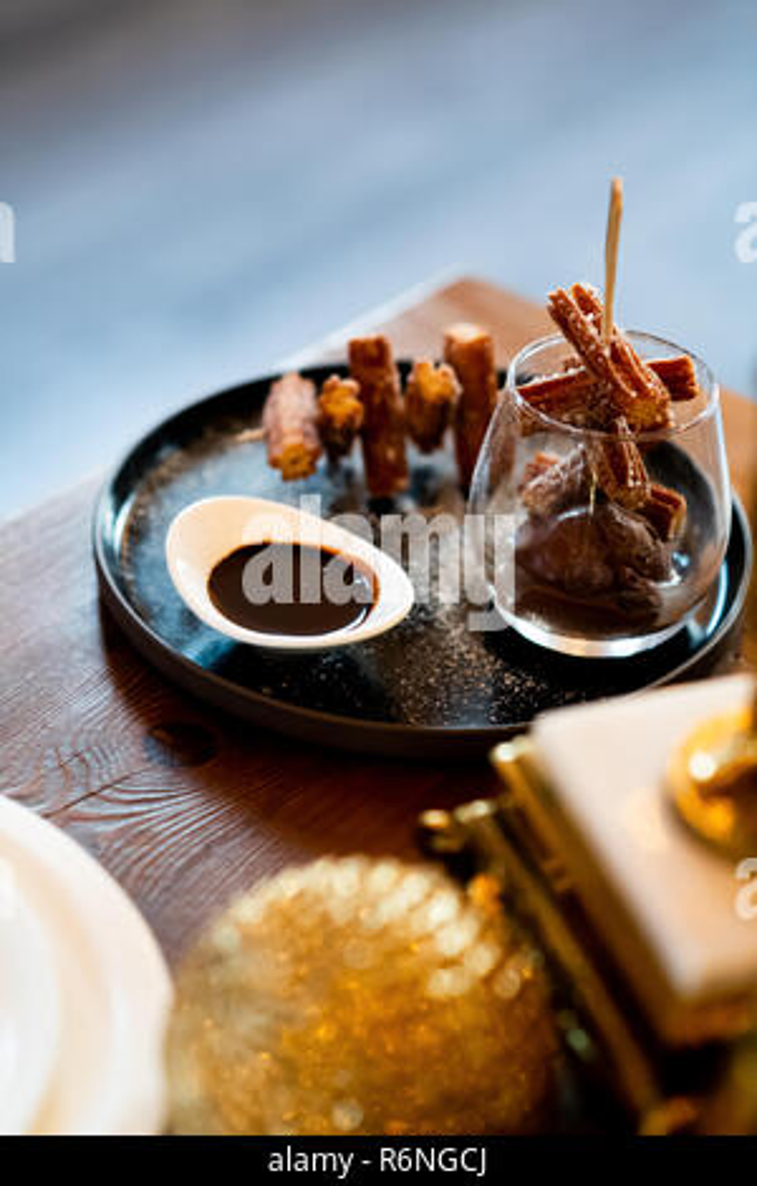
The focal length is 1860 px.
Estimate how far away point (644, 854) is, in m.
0.439
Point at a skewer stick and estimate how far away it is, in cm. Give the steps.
Pixel: (611, 253)
Edges: (606, 339), (616, 177)
Span in the image = sqrt((616 - 606)^2 + (339 - 177)^2) = 162 px
Real span ≈ 4.9 cm
Depth = focal length * real span / span in the image = 1860 * 4.9 / 162 = 56.3 cm
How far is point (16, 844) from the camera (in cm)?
54.0
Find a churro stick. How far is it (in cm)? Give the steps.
Pixel: (591, 394)
Edges: (526, 399), (695, 374)
Span in the image = sqrt((695 - 526)^2 + (399 - 374)^2) = 171 px
Real span ≈ 5.6 cm
Depth = focal length * real span / span in the image = 1860 * 5.6 / 171 = 60.9 cm
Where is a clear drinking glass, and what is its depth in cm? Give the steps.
Pixel: (594, 533)
Edges: (561, 336), (604, 654)
Span in the image = sqrt((604 - 561)^2 + (654 - 336)^2) = 321 px
Real span ≈ 10.9 cm
Depth = focal length * real span / span in the image = 1860 * 10.9 / 321 = 63.2 cm
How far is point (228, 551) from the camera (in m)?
0.664
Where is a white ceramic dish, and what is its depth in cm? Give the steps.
Pixel: (276, 526)
Edges: (167, 536), (410, 604)
Span in the image = sqrt((410 - 167)^2 + (604 - 536)^2) = 252 px
Real span ≈ 9.0 cm
Depth = focal length * real span / span in the image = 1860 * 9.0 / 252 = 66.4 cm
